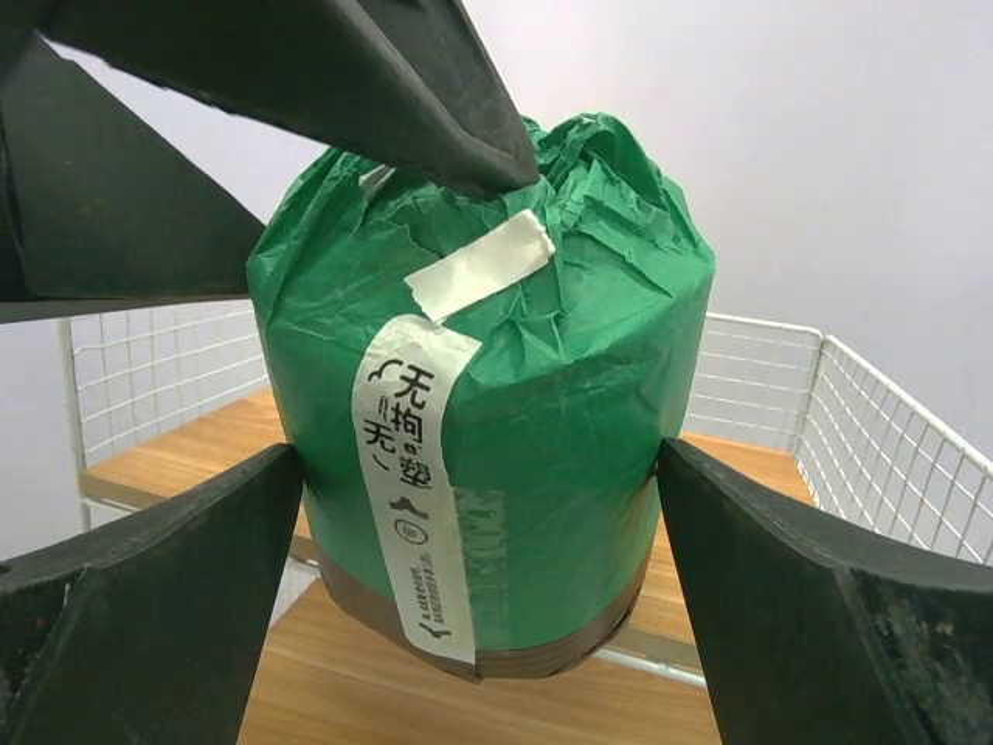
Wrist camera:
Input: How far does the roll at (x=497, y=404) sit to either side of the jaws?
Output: 0.5cm right
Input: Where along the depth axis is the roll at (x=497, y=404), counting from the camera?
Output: 9.9cm
